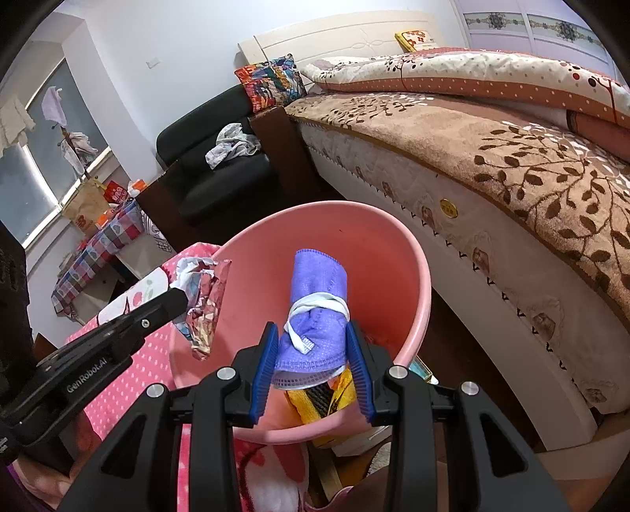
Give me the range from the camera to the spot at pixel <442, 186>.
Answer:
Approximately 35.2 centimetres.
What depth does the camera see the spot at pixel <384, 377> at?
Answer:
About 7.7 centimetres from the camera.
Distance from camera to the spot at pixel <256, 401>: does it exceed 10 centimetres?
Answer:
no
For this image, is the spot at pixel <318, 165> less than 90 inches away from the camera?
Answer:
yes
